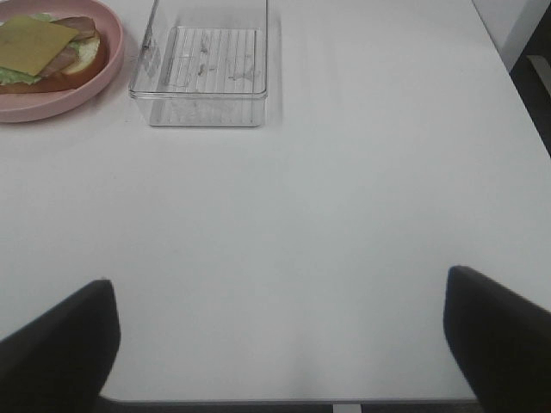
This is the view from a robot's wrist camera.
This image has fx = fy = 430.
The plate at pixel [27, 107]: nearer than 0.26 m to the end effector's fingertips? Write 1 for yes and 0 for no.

0

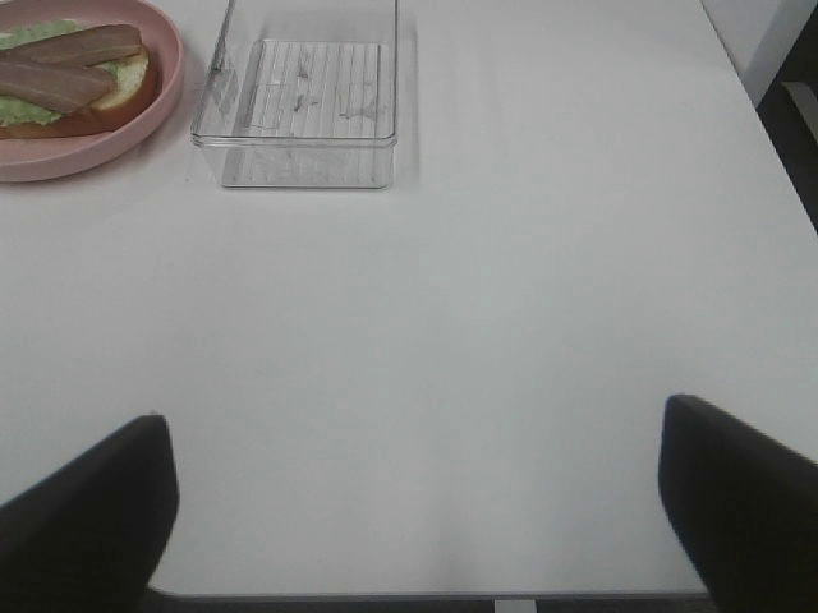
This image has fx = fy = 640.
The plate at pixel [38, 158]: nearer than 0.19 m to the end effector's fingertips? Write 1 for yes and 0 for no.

0

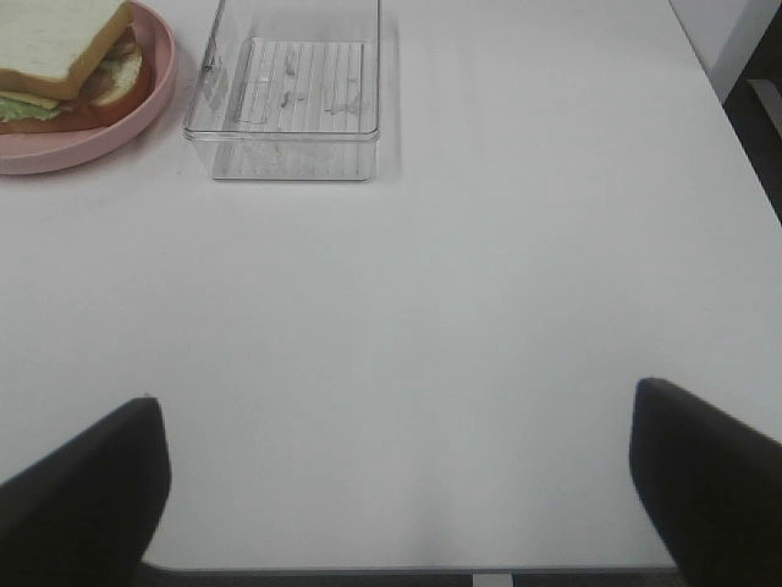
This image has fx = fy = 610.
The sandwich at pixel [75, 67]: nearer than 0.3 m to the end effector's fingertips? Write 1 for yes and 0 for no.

0

